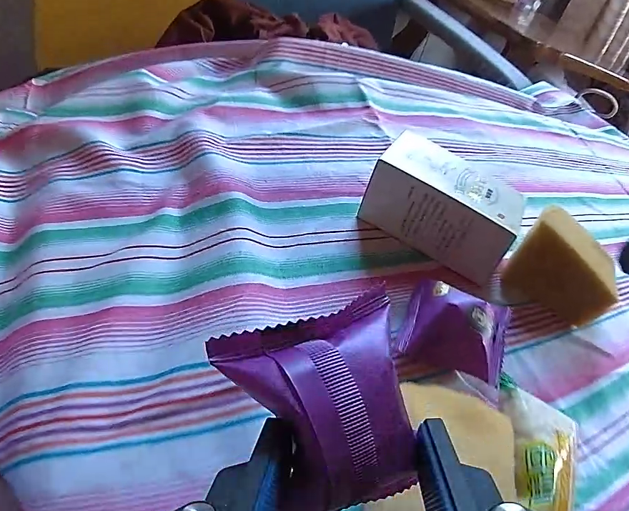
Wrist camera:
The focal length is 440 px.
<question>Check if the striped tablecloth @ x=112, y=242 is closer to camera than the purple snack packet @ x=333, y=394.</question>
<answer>no</answer>
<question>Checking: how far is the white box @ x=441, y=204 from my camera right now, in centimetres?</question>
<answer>25.5 cm</answer>
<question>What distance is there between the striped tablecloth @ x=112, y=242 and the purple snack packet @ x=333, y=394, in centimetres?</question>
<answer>18.5 cm</answer>
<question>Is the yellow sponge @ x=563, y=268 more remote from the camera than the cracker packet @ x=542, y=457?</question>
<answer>yes</answer>
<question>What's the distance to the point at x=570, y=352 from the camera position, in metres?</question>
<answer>0.252 m</answer>
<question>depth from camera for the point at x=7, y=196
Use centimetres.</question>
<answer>24.7 cm</answer>
